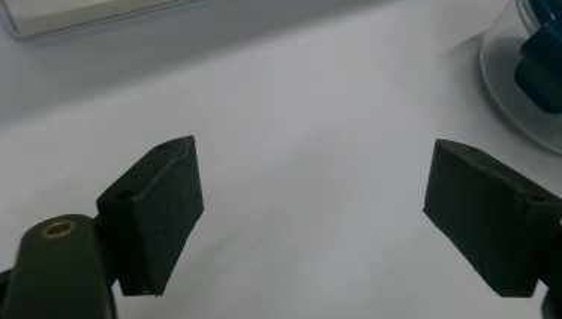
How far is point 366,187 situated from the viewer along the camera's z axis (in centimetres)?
18.0

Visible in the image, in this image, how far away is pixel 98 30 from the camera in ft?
0.63

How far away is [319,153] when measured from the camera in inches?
7.22

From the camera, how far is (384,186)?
0.18m

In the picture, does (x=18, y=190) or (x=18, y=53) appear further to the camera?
(x=18, y=53)

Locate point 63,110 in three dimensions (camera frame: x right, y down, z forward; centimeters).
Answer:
(-10.8, -2.5, 16.5)

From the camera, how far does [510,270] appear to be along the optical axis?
2.93 inches

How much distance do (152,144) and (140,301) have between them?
7.4 cm

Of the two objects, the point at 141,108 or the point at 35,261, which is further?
the point at 141,108

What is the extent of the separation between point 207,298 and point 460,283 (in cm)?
12.8

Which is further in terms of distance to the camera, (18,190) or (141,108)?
(141,108)

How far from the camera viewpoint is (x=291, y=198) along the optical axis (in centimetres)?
16.8

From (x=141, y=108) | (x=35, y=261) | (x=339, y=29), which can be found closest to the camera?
(x=35, y=261)

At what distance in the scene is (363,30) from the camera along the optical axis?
23.8cm

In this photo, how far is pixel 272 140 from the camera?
18.1 centimetres

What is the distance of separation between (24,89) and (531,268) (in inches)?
8.55

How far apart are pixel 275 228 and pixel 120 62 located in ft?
0.41

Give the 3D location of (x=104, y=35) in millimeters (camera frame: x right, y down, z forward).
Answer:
(-101, -71, 190)

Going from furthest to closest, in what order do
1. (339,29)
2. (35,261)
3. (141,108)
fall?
1. (339,29)
2. (141,108)
3. (35,261)

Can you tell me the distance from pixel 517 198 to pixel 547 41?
176 mm

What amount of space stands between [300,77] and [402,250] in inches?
4.67

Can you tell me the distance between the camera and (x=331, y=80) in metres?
0.21

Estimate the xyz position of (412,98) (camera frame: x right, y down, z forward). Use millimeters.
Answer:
(90, -42, 218)
